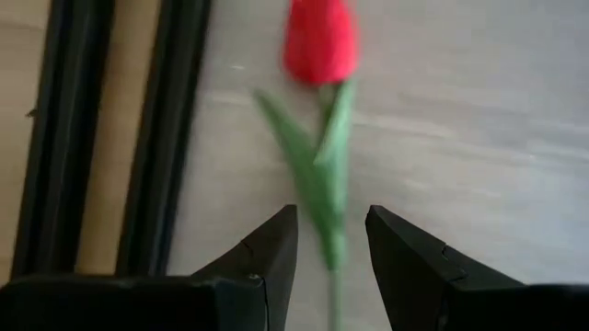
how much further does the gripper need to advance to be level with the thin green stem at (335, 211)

3.7 centimetres

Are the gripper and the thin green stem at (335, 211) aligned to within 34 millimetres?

yes

